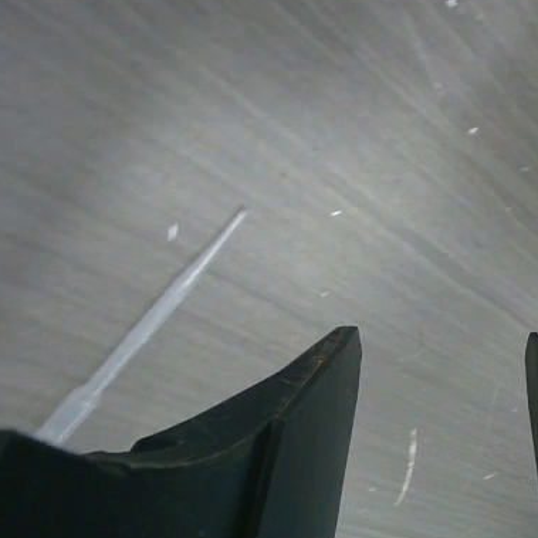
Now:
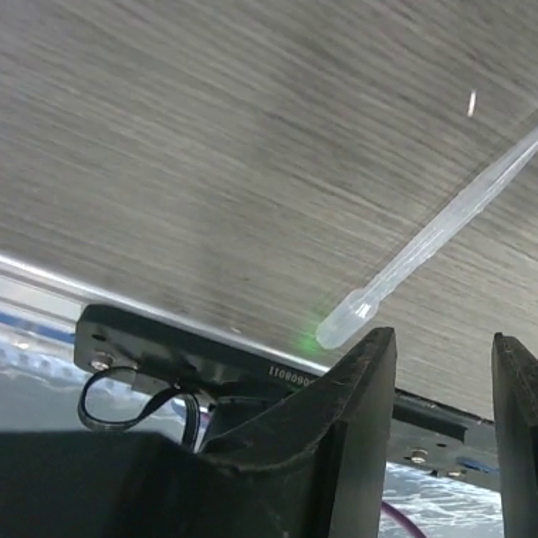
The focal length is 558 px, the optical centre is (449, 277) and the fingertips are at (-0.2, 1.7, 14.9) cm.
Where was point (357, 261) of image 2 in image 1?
[80, 360]
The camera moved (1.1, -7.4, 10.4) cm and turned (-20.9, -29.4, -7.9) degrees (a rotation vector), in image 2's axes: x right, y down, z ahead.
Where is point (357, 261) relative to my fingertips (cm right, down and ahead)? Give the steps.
In image 1: (80, 360)
Lens distortion: small
Corrected for the turn = (80, 360) rotated by (20.9, 29.4, 7.9) degrees = (413, 127)
Disparity in y = 127 - 261 = -134 px
Pixels from centre = 127 - 277 = -150 px
Depth = (focal length * move down - pixels from centre * move ahead) / disparity = (558 * (-7.4) - (-150) * 10.4) / (-134) = (-4129.2 - (-1560)) / (-134) = -2569.2 / (-134) = 19.2 cm
Right of the camera = (x - centre x) * depth / focal length = (357 - 449) * 19.2 / 558 = -3.2 cm
Down from the camera = (y - centre y) * depth / focal length = (261 - 277) * 19.2 / 558 = -0.6 cm
Offset = (right, down, depth) - fingertips = (-3.2, -0.6, 19.2) - (-0.2, 1.7, 14.9) = (-3.0, -2.3, 4.3) cm
Would closing now pinch that exact spot? no
